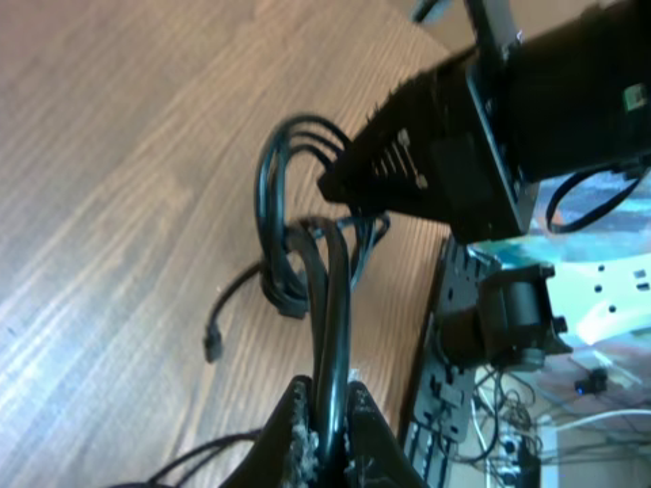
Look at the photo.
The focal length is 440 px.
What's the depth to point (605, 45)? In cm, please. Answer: ~14.1 cm
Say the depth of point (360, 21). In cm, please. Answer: ~70.4 cm
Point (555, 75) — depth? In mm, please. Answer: ~150 mm
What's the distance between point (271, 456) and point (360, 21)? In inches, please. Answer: ~29.6 in
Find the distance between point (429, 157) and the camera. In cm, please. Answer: ~17.4 cm
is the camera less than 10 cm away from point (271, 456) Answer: Yes
